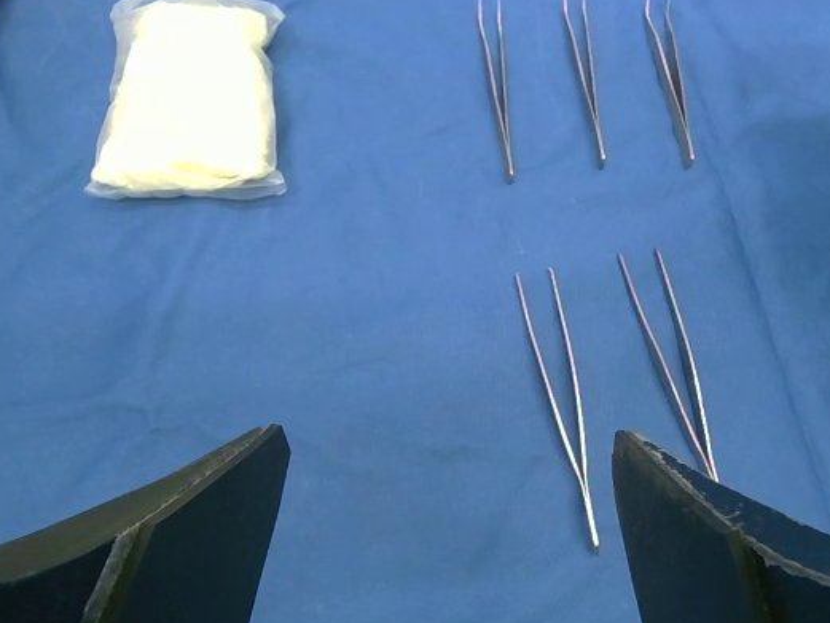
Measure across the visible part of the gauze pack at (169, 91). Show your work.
Real span ≈ 7.8 cm
Opposite edges: (110, 91), (271, 91)
Span in pixels = 271 - 110 = 161 px
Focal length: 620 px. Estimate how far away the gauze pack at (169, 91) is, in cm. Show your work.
Distance from the camera = focal length × real span / span in pixels = 620 × 7.8 / 161 = 30.0 cm
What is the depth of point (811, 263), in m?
0.319
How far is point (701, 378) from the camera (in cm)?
29.5
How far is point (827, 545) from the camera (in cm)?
8.1
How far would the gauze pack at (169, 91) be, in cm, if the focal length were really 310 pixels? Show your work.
Distance from the camera = focal length × real span / span in pixels = 310 × 7.8 / 161 = 15.0 cm
